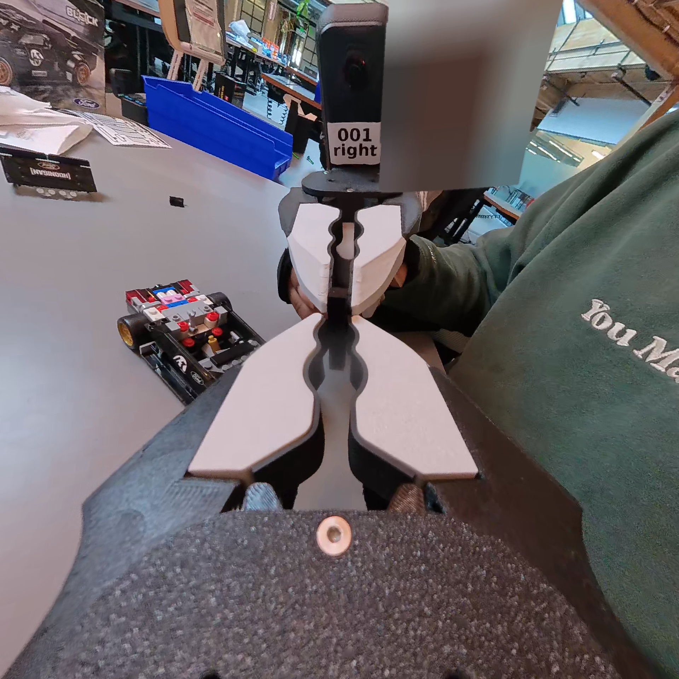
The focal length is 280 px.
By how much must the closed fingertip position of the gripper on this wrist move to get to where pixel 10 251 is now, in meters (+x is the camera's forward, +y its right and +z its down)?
(0.079, -0.256, -0.060)

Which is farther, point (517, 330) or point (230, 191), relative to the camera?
point (230, 191)

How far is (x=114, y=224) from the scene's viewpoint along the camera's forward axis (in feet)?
0.975

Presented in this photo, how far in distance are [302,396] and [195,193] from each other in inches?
17.97

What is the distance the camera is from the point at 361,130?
0.640ft

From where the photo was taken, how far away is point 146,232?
30.7 cm

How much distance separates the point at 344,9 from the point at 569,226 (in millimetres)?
225

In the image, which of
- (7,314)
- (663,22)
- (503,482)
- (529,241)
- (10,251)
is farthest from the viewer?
(663,22)

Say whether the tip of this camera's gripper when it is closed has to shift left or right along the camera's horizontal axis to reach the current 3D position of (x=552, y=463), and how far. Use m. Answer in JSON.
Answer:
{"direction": "right", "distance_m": 0.144}

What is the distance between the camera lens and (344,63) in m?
0.163

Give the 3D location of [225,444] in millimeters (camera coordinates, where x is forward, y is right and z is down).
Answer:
(68, -27, 25)

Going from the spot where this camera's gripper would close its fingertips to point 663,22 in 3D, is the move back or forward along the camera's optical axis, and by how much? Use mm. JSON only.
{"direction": "forward", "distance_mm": 3453}

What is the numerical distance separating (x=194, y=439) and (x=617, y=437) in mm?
221

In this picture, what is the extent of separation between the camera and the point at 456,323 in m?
0.372

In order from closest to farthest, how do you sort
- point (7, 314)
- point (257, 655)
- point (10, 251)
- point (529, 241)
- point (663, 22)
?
point (257, 655) → point (7, 314) → point (10, 251) → point (529, 241) → point (663, 22)

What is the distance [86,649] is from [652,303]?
0.272 meters

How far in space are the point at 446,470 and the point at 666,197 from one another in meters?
0.273

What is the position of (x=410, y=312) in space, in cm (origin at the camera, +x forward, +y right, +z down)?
(34.8, 8.7, -3.3)

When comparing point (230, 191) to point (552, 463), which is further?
point (230, 191)

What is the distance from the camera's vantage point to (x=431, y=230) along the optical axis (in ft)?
3.538

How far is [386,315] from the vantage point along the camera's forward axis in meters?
0.352

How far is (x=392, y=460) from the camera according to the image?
0.216 ft

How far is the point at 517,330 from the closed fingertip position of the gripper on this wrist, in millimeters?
191

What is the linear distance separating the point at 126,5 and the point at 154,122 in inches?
115.03

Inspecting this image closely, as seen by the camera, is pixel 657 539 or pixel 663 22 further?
pixel 663 22

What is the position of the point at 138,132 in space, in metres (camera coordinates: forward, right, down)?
(0.480, -0.339, -0.348)

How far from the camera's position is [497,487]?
6.1 centimetres
